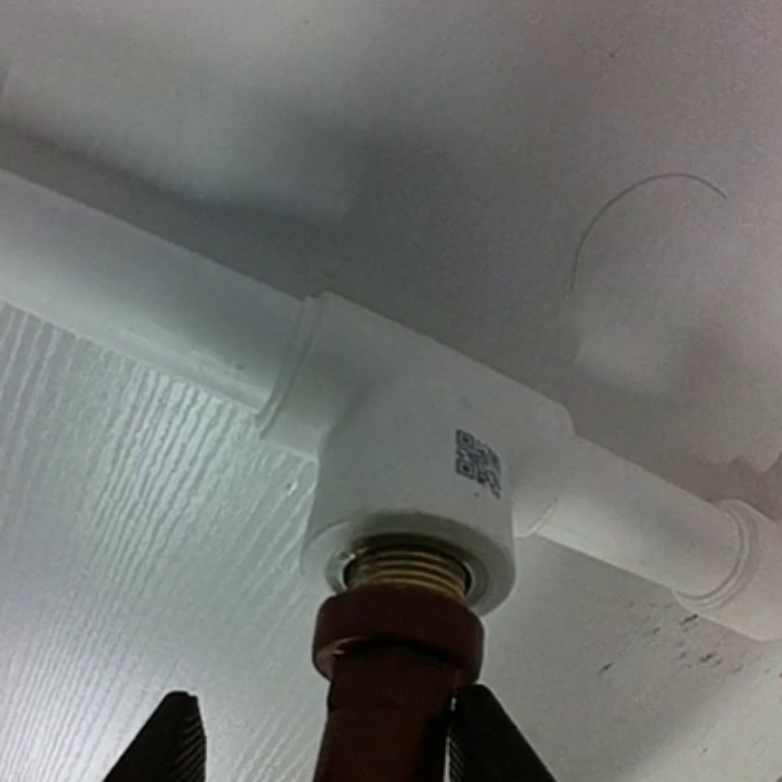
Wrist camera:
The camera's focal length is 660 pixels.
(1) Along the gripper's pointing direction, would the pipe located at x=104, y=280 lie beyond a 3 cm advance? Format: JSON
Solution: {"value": true}
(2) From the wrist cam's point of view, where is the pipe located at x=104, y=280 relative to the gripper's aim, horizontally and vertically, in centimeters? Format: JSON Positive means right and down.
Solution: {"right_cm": -4.5, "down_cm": -5.2}
